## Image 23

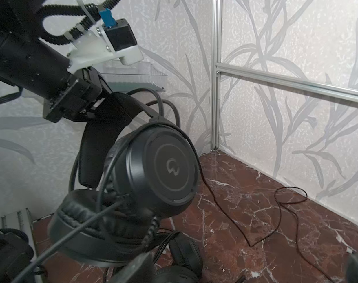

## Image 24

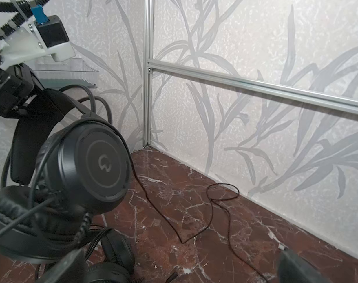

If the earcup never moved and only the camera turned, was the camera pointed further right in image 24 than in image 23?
Yes.

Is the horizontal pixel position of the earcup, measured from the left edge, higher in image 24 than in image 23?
No.

